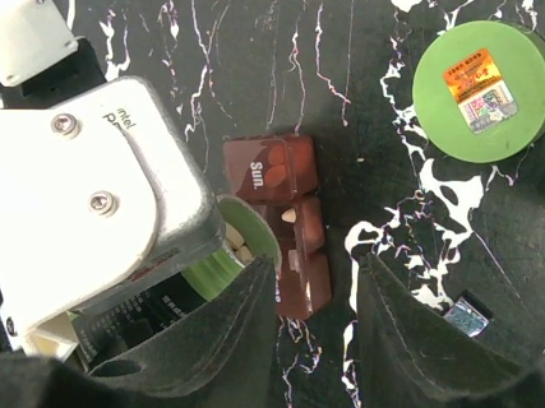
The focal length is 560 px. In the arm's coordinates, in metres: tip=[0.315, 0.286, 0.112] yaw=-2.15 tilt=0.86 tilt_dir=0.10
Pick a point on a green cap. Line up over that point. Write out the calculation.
Green cap: pixel (488, 75)
Spot straight below the gripper: (453, 197)
Error right in the picture ≈ 0.018 m
Error up in the picture ≈ 0.050 m
Picture right, in the arm's axes = (cos(yaw), sin(yaw)) = (cos(-2.15), sin(-2.15)) = (-0.547, -0.837)
Picture up, in the arm's axes = (-sin(yaw), cos(yaw)) = (0.837, -0.547)
Move = error right * picture right + error up * picture up = 0.018 * (-0.547, -0.837) + 0.050 * (0.837, -0.547) = (0.032, -0.042) m
Goal = tip + move = (0.315, 0.286) + (0.032, -0.042) = (0.347, 0.244) m
Distance to move = sqrt(0.032^2 + (-0.042)^2) = 0.053 m
Lined up before moving (within 0.02 m)? 0.053 >= 0.02, so no
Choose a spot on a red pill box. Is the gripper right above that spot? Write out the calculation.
Red pill box: pixel (269, 161)
Spot straight below the gripper: (453, 197)
Error right in the picture ≈ -0.077 m
Error up in the picture ≈ 0.010 m
Picture right, in the arm's axes = (cos(yaw), sin(yaw)) = (cos(-2.15), sin(-2.15)) = (-0.547, -0.837)
Picture up, in the arm's axes = (-sin(yaw), cos(yaw)) = (0.837, -0.547)
Move = error right * picture right + error up * picture up = -0.077 * (-0.547, -0.837) + 0.010 * (0.837, -0.547) = (0.050, 0.059) m
Goal = tip + move = (0.315, 0.286) + (0.050, 0.059) = (0.365, 0.345) m
Distance to move = sqrt(0.050^2 + 0.059^2) = 0.077 m
Lined up (within 0.02 m)? 0.077 >= 0.02, so no
